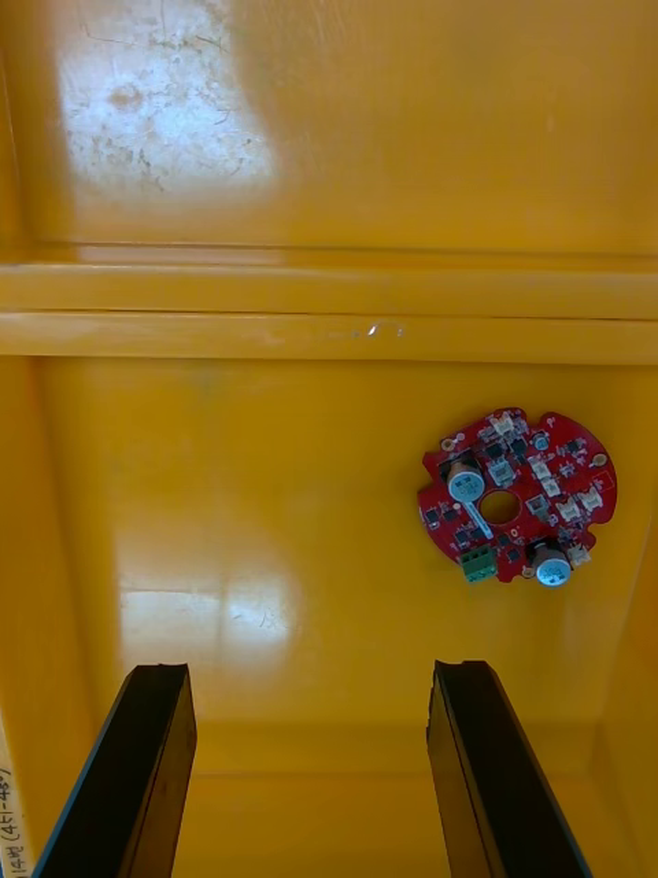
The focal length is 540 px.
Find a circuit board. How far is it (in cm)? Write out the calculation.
Location: (558, 480)
Edge pixels: (421, 513), (615, 472)
Size in the image = √((615 − 421)² + (513 − 472)²) = 198 px
True size ≈ 9.1 cm
Depth = focal length × true size ÷ size in the image = 540 × 9.1 ÷ 198 = 24.8 cm
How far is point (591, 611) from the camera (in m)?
0.29
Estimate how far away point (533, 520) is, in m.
0.26
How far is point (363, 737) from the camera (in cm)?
31.9
